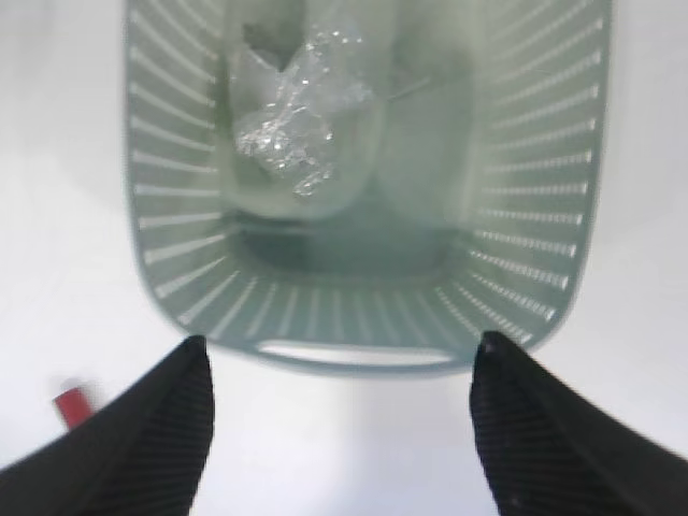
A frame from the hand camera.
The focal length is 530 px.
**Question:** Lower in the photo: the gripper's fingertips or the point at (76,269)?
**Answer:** The gripper's fingertips are lower in the photo.

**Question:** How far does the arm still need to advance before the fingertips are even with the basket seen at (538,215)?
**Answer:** I'd say 101 millimetres.

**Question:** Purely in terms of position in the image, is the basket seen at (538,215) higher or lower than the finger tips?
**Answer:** The basket seen at (538,215) is higher in the image.

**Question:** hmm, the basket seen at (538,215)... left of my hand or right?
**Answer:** Right, that's it.

